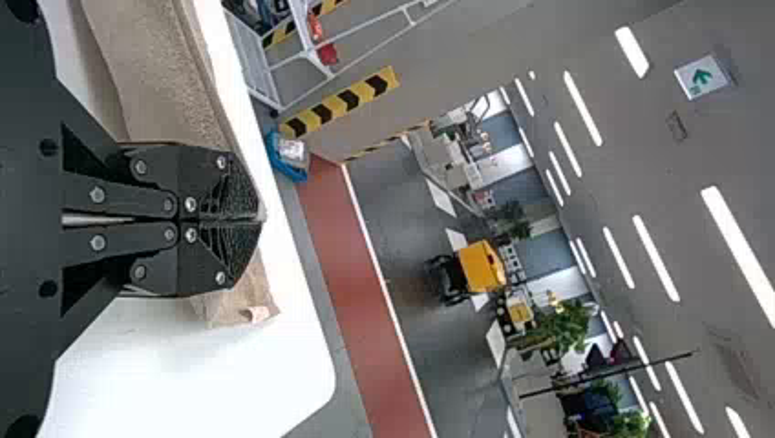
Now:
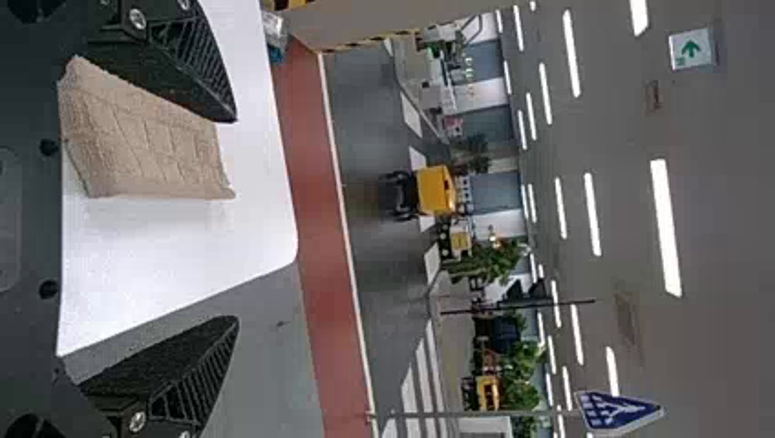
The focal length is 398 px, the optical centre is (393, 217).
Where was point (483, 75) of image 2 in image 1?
[502, 145]
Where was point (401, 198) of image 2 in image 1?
[447, 281]
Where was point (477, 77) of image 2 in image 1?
[497, 148]
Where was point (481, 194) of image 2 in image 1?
[530, 259]
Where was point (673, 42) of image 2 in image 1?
[680, 75]
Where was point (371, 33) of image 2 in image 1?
[386, 135]
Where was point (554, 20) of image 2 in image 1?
[556, 82]
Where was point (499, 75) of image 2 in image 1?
[518, 142]
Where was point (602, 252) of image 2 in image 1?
[680, 297]
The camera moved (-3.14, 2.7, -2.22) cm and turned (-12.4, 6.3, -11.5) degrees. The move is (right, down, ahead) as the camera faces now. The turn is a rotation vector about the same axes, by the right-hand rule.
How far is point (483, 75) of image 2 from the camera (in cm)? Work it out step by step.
In image 1: (502, 145)
Lens distortion: small
Corrected for the turn = (502, 145) rotated by (12.4, -6.3, 11.5) degrees = (482, 75)
Disparity in x = 482 - 483 = -1 px, too small to triangulate
Estimated depth: about 1285.2 cm
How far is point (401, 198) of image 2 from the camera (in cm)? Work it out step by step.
In image 1: (447, 281)
Lens distortion: small
Corrected for the turn = (447, 281) rotated by (12.4, -6.3, 11.5) degrees = (398, 200)
Disparity in x = 398 - 401 = -3 px, too small to triangulate
Estimated depth: about 494.9 cm
